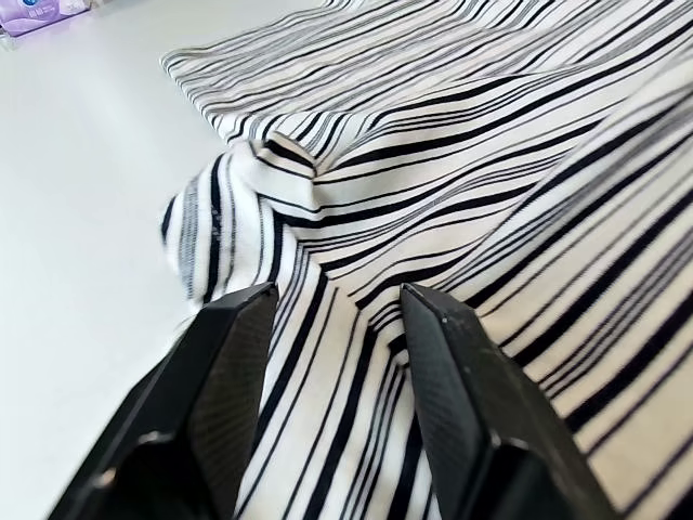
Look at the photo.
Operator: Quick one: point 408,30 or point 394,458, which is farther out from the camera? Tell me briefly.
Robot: Of point 394,458 and point 408,30, the more distant from the viewpoint is point 408,30.
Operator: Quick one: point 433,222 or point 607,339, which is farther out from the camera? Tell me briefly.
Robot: Of point 607,339 and point 433,222, the more distant from the viewpoint is point 433,222.
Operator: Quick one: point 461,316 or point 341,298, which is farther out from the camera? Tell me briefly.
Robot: Of point 341,298 and point 461,316, the more distant from the viewpoint is point 341,298.
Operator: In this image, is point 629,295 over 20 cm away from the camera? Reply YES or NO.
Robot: NO
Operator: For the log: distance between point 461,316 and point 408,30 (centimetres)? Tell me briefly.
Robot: The distance separating point 461,316 and point 408,30 is roughly 26.7 cm.
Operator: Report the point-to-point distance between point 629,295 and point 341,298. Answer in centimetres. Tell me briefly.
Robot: In the real scene, point 629,295 and point 341,298 are separated by 8.2 cm, point to point.
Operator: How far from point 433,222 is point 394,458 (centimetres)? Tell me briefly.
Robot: Straight-line distance, point 394,458 to point 433,222: 8.1 cm.
